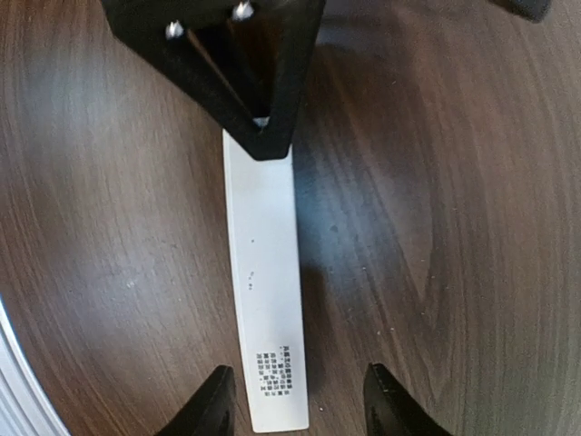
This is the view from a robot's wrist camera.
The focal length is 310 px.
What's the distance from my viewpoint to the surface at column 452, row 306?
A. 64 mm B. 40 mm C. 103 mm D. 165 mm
D
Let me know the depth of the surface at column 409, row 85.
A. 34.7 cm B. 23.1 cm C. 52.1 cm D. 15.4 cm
D
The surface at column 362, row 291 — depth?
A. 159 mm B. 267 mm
A
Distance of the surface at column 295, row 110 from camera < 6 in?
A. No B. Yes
B
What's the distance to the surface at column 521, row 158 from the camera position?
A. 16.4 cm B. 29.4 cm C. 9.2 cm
A
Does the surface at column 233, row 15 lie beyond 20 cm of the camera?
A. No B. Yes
A
